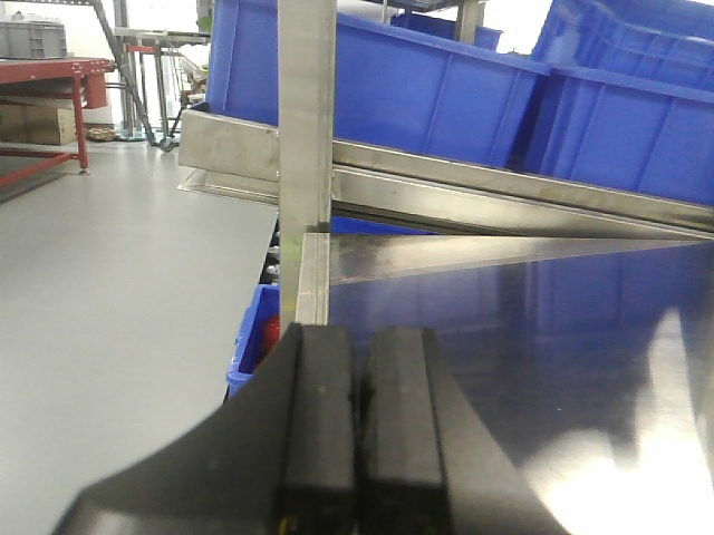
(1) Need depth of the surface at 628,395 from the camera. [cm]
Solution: Approximately 36.6 centimetres
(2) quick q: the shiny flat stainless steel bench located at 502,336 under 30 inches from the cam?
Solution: Yes
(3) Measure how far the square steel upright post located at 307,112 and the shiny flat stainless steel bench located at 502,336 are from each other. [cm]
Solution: Approximately 33.0 centimetres
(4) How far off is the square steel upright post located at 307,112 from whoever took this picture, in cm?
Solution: Approximately 60.7 centimetres
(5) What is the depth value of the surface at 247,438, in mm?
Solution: Approximately 77 millimetres
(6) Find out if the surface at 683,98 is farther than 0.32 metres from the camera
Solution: Yes
